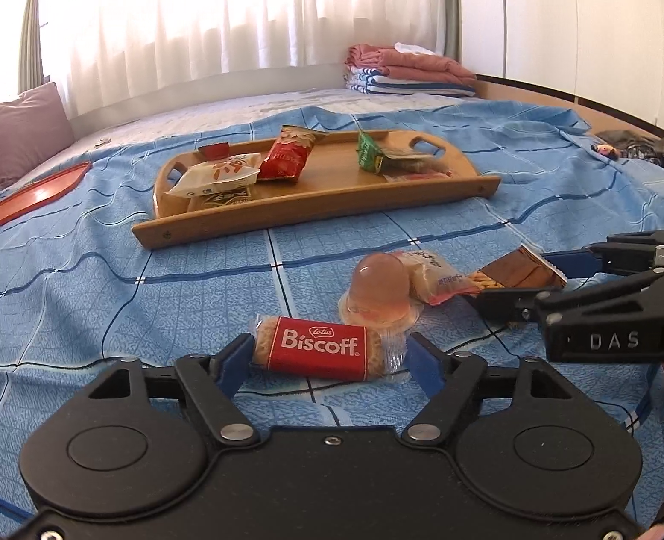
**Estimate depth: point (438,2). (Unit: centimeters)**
129.8 centimeters

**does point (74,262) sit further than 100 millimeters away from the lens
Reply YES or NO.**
YES

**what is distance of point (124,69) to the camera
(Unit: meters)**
1.108 meters

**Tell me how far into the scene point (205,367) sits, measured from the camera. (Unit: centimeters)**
9.7 centimeters

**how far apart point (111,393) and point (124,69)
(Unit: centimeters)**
176.1 centimeters

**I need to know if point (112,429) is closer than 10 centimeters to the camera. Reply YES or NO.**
YES

